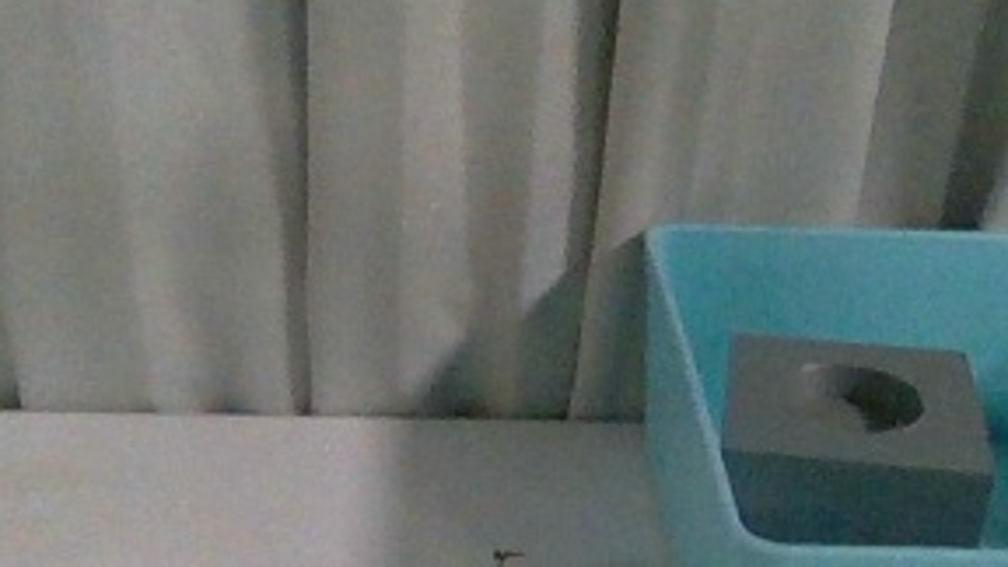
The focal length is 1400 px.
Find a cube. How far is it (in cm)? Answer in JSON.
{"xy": [852, 442], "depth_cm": 47.0}
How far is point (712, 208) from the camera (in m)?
0.58
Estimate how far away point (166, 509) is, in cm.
58.7
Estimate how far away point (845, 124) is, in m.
0.57
